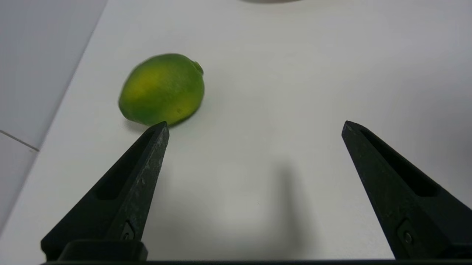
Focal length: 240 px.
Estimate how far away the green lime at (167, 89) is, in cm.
22.6
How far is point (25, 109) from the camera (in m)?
0.28
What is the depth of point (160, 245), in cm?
19.0
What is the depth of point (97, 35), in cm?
40.1
